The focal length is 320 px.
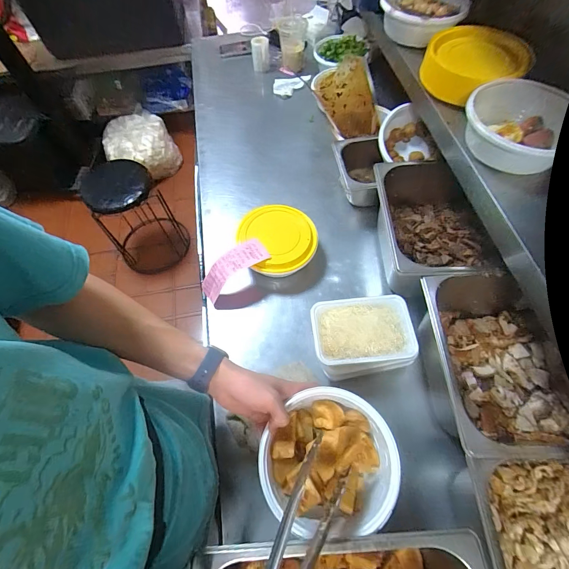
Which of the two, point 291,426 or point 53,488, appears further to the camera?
point 291,426

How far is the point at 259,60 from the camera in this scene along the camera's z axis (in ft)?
3.37

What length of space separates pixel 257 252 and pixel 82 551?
1.592 feet

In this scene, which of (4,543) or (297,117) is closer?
(4,543)

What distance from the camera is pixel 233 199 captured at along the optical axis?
788 millimetres

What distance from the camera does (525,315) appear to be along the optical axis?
600mm

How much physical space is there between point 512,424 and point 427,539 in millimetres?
269

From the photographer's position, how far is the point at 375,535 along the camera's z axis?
35.5 cm

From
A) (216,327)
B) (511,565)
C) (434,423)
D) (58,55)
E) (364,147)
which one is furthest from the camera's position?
(58,55)

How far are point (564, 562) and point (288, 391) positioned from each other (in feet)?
1.39

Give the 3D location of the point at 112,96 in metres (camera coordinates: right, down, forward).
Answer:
(-1.037, -1.131, 1.894)

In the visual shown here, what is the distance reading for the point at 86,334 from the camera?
355 mm

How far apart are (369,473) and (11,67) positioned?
6.708 ft

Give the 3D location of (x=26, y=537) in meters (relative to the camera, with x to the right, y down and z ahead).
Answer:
(-0.158, 0.155, 0.193)

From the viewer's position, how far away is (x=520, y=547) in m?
0.42

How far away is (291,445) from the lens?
41.2cm

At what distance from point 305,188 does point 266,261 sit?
0.956 feet

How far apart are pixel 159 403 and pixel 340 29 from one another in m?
1.26

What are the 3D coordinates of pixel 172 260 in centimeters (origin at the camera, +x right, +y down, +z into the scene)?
(-58.6, -12.5, 164.8)

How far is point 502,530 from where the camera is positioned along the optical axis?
420mm

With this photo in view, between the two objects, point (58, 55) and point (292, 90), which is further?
point (58, 55)

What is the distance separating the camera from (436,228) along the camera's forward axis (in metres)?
0.67

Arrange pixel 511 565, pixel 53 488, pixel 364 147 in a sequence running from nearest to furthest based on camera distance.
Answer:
1. pixel 53 488
2. pixel 511 565
3. pixel 364 147
